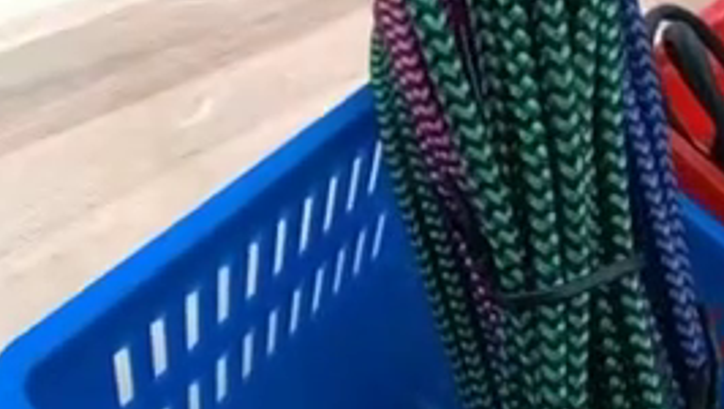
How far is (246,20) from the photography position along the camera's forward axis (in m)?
0.25

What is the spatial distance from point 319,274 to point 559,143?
87 millimetres

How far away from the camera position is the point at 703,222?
0.528 feet

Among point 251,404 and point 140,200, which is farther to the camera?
point 140,200

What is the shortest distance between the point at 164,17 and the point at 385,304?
0.10m

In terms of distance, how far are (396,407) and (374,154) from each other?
2.19 inches

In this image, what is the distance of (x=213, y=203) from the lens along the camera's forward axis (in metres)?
0.14

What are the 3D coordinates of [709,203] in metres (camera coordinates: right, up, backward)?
(0.070, 0.001, -0.172)

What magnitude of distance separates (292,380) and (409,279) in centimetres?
4.0

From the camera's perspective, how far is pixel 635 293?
104mm

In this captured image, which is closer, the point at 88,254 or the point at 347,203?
the point at 347,203

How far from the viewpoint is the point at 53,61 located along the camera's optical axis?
222mm

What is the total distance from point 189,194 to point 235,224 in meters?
0.07

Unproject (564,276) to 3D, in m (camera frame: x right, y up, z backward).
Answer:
(0.024, -0.009, -0.102)

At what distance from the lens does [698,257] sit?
162mm

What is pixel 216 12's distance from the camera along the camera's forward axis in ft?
0.81

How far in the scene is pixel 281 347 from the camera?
0.594ft

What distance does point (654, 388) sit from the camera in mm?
104

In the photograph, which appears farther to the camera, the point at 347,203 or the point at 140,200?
the point at 140,200

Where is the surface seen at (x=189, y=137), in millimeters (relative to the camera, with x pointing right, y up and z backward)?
(-40, 15, -219)

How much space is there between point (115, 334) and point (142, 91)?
0.341 feet
